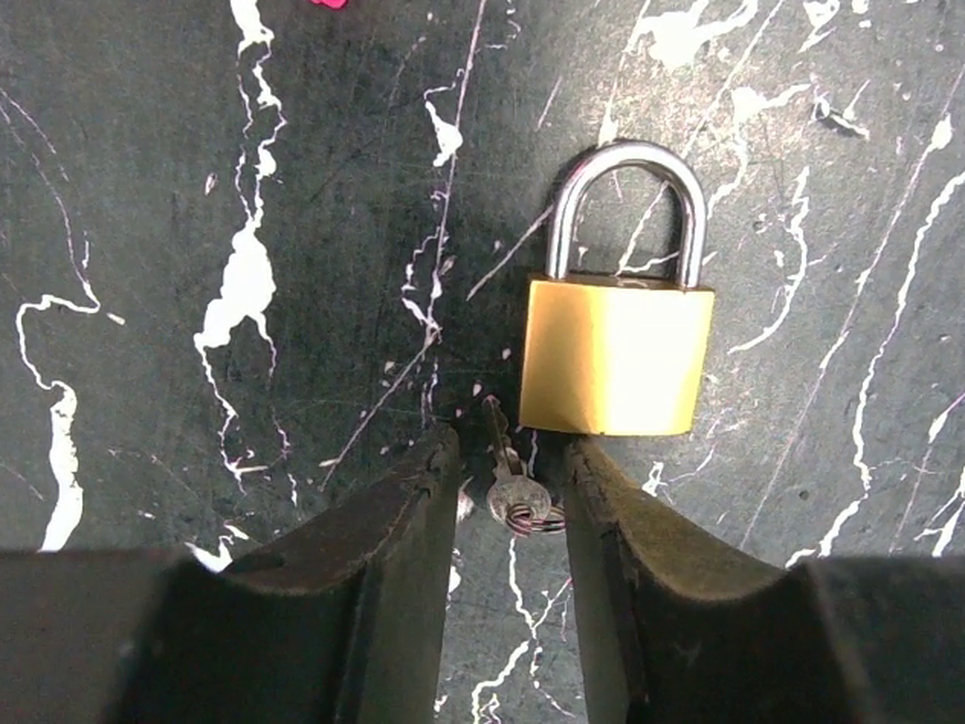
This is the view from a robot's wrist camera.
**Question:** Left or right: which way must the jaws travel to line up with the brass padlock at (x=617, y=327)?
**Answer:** Right.

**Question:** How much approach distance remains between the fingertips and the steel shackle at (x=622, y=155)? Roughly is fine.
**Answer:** 0.03m.

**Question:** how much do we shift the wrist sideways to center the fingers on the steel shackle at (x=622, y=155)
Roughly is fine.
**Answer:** Right: 0.02m.

